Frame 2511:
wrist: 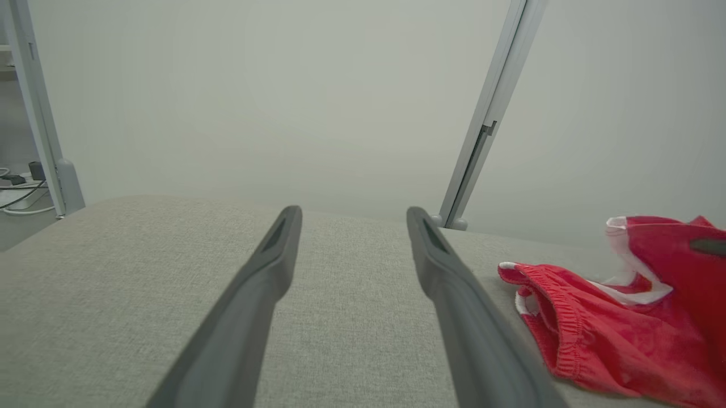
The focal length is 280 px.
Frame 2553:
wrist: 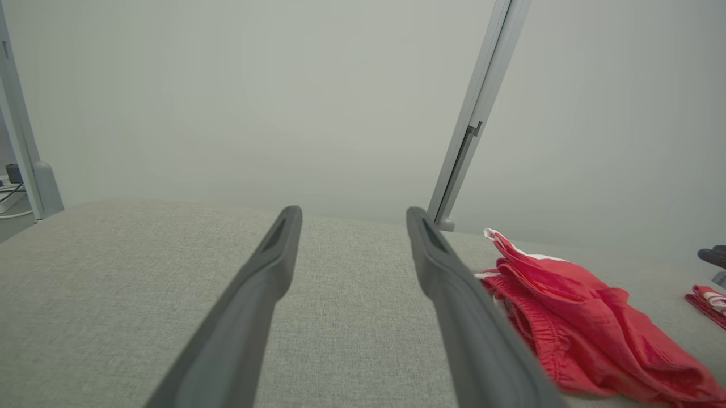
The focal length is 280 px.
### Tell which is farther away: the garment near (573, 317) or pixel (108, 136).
Pixel (108, 136) is the more distant one.

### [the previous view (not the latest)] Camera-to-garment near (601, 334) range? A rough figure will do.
Looks like 21 centimeters.

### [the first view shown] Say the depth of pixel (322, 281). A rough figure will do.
Its depth is about 28 centimeters.

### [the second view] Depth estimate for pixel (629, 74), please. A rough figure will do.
The camera is 60 centimeters from pixel (629, 74).

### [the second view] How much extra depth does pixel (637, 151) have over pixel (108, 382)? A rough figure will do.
Close to 51 centimeters.

